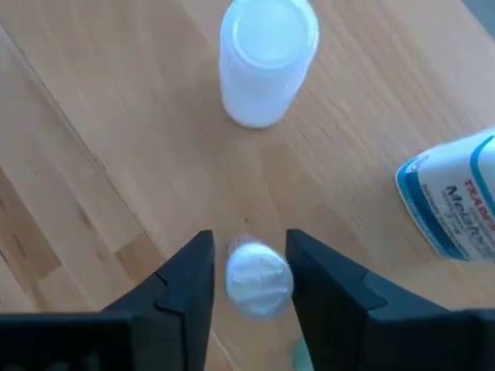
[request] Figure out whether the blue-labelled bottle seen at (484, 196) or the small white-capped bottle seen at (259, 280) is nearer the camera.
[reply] The small white-capped bottle, it seems.
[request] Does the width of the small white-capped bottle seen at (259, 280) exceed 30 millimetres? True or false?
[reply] false
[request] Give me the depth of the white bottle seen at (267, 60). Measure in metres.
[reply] The depth is 0.105 metres.
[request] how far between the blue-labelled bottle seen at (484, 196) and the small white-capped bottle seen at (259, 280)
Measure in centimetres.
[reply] Straight line: 8.0 centimetres.
